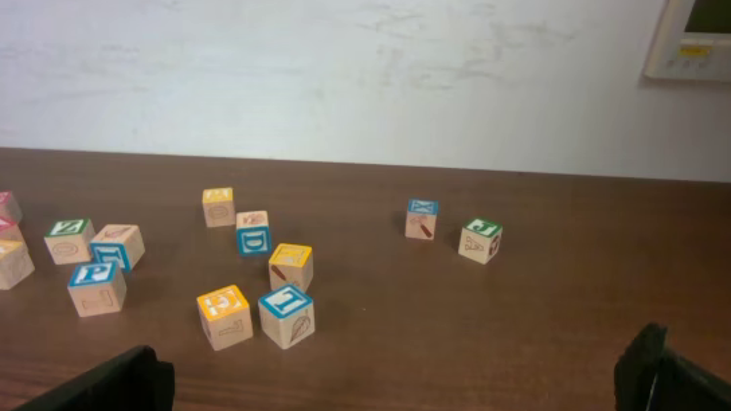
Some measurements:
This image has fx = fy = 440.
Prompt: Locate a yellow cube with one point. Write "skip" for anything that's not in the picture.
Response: (225, 316)

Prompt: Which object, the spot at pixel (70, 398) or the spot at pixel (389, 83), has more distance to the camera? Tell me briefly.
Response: The farther one is the spot at pixel (389, 83).

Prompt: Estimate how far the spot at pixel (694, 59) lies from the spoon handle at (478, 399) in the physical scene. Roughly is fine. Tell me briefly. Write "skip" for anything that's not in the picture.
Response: skip

